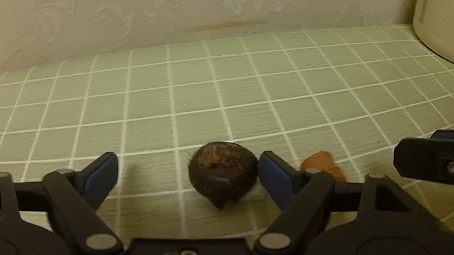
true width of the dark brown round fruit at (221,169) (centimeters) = 3
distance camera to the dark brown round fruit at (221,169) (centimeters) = 13
